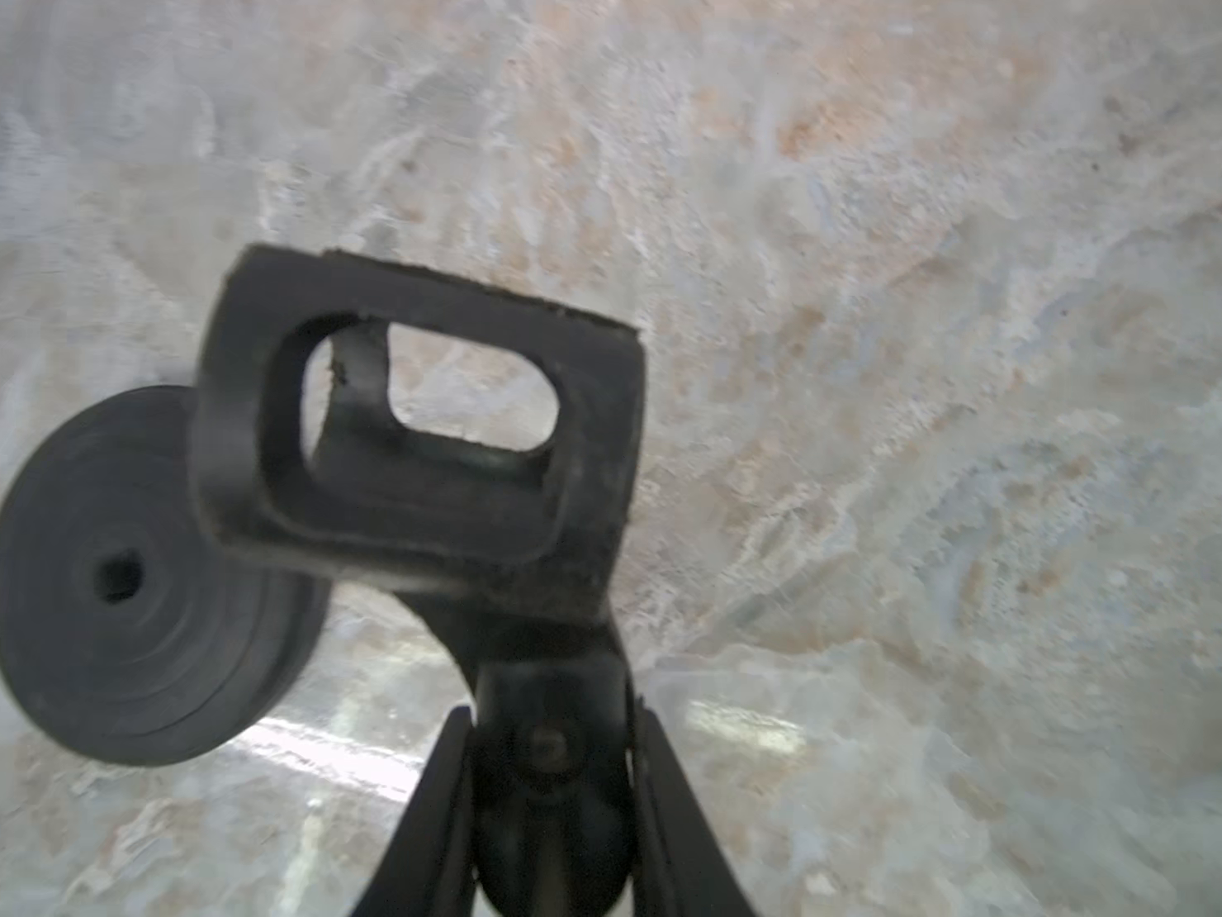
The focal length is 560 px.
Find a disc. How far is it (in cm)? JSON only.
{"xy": [152, 639], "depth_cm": 18.6}
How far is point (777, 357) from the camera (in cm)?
18.7
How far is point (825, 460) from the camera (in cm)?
18.3
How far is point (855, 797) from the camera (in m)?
0.17
